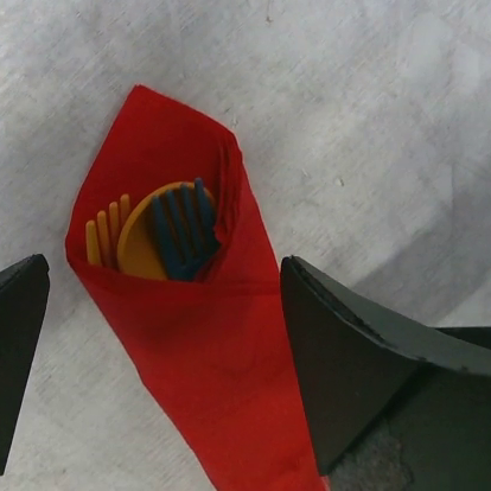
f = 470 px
Exchanging the blue fork seen at column 187, row 244 with the yellow fork seen at column 103, row 235, does the yellow fork seen at column 103, row 235 travel toward the image's right or left side? -> Right
If you number the objects in this photo along a horizontal line so that the blue fork seen at column 187, row 244 gets a smaller number than the yellow fork seen at column 103, row 235, do you start counting from the left or right? -> Right
